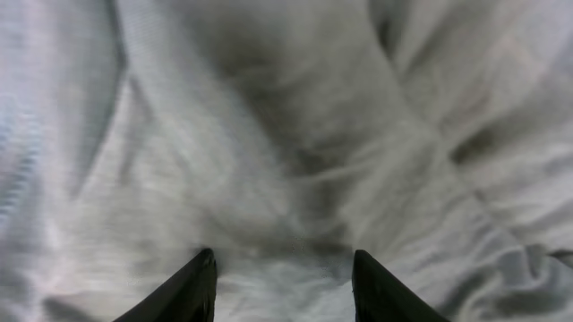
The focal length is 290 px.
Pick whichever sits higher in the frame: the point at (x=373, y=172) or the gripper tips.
the point at (x=373, y=172)
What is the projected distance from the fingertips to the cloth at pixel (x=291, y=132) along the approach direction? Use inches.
0.5in
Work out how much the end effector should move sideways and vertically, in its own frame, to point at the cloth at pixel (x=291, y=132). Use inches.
0.1in right, then 1.6in up
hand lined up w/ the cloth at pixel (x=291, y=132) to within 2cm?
nope
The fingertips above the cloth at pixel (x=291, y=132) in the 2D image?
nope
